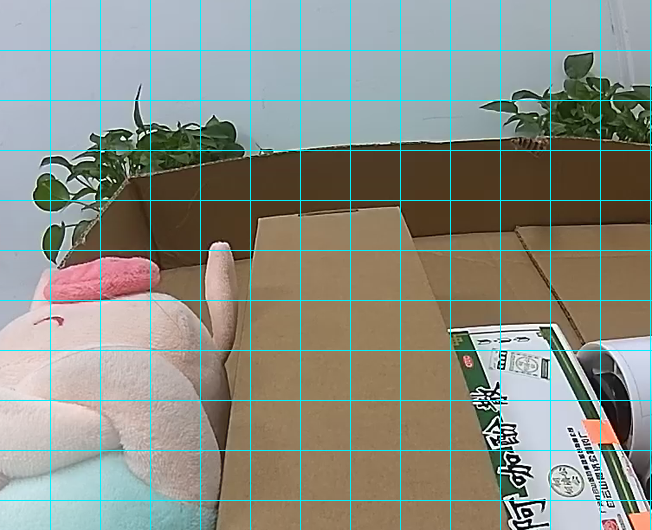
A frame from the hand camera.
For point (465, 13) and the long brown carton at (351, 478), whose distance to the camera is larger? Point (465, 13)
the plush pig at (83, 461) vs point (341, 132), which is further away Point (341, 132)
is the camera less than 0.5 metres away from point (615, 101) No
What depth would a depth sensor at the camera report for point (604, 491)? 0.153 metres
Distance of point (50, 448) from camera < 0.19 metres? Yes
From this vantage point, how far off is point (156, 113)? 1.120 metres
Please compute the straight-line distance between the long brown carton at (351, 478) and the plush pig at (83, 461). 0.073 metres
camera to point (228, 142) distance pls 1.077 metres
